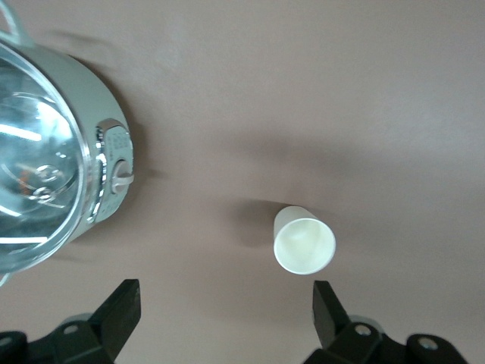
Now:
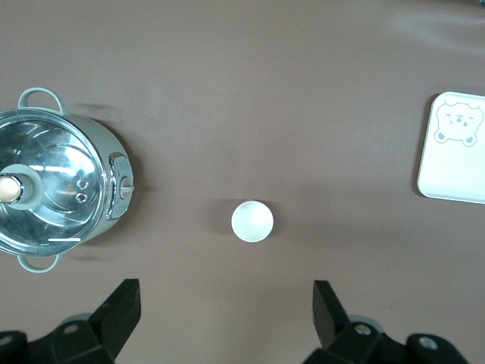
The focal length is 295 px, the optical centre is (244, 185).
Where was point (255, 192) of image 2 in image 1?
[304, 197]
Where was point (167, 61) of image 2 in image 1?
out of view
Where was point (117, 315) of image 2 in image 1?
on the gripper
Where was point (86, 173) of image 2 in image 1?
[59, 141]
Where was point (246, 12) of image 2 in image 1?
out of view
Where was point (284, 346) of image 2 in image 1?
out of view
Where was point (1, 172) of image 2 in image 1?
out of view
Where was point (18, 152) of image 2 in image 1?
out of view
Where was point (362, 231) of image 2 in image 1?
[436, 263]
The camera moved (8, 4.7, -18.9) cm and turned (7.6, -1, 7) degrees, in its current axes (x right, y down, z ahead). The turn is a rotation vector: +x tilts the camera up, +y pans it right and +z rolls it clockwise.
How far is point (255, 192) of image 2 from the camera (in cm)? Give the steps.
In image 1: (304, 197)
Lens distortion: small
Without the rotation = (304, 197) rotated by (-7.6, 1, -7) degrees = (314, 229)
Disparity in x = 314 - 255 = 59 px
Pixels from centre = 314 - 244 = 70 px
Depth = (focal length * move right - pixels from centre * move ahead) / disparity = (295 * 8 - 70 * (-18.9)) / 59 = (2360 - (-1323)) / 59 = 3683 / 59 = 62.4 cm
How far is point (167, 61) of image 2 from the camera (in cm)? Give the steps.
In image 1: out of view, so can't triangulate
Depth ≈ 58.5 cm
